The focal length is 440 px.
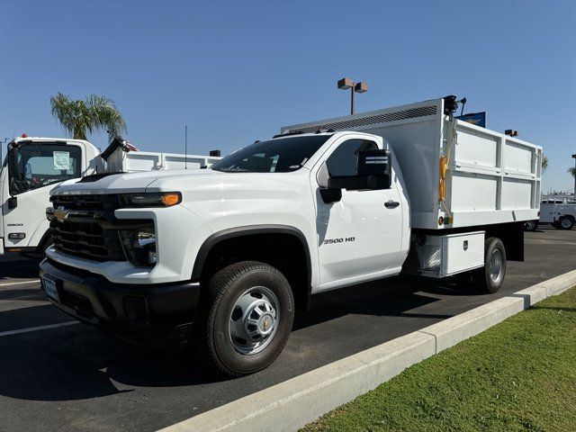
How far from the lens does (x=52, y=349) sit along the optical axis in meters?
4.11

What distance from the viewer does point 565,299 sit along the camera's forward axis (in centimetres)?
592

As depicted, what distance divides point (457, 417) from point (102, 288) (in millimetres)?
2465

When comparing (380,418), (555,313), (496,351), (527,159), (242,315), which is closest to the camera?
(380,418)

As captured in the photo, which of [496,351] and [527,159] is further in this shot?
[527,159]

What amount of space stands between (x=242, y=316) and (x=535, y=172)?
6584 millimetres

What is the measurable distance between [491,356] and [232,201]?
2.61 meters

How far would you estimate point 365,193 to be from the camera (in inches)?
173

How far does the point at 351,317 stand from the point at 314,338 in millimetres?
1008

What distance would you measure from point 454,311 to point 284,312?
2925 mm

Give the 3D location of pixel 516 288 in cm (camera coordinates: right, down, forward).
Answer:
(370, 117, 709)

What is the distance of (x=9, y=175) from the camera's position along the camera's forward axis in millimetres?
7449

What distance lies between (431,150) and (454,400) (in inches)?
115

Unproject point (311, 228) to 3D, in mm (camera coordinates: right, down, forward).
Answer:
(206, 105, 3783)

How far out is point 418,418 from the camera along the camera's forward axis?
9.16 ft

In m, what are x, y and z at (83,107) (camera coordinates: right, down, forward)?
(-8.96, -4.75, 19.16)

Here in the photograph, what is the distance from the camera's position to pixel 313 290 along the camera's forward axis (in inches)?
155

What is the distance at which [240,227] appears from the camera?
324 cm

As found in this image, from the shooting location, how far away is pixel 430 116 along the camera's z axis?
5055mm

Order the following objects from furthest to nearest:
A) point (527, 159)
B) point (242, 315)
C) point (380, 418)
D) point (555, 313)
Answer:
point (527, 159) > point (555, 313) > point (242, 315) > point (380, 418)

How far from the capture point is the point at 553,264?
10367 millimetres
